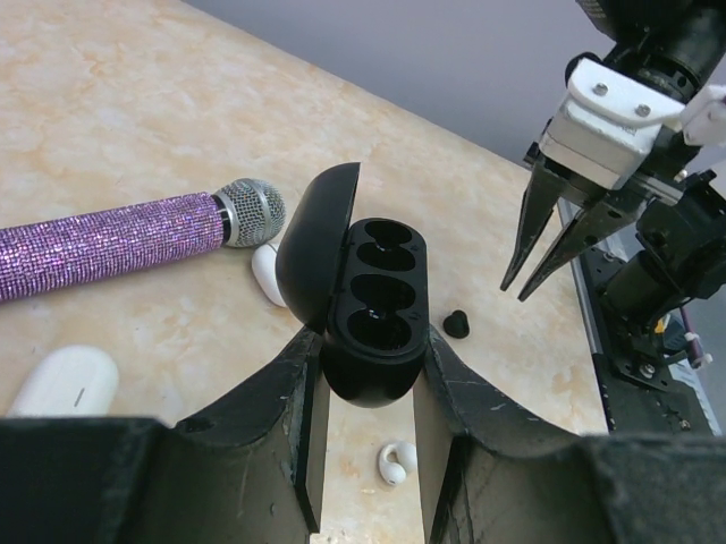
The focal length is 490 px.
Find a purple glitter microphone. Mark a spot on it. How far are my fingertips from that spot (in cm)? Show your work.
Where the fingertips would meet: at (369, 335), depth: about 14.9 cm
Purple glitter microphone: at (52, 255), depth: about 26.6 cm
Ahead = object depth - fingertip depth = 26.6 - 14.9 = 11.7 cm
Right of the fingertips: about -17.3 cm
Down from the fingertips: about -2.8 cm
Straight-line distance = sqrt(ahead^2 + right^2 + down^2) = sqrt(11.7^2 + (-17.3)^2 + (-2.8)^2) = 21.1 cm
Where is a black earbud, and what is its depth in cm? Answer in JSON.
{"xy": [456, 323], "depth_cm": 39.9}
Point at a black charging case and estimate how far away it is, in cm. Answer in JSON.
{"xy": [381, 285], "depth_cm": 12.6}
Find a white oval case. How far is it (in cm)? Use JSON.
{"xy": [68, 384], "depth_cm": 23.3}
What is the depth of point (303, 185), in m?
0.461
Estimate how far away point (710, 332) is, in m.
0.576
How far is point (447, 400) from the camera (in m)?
0.095
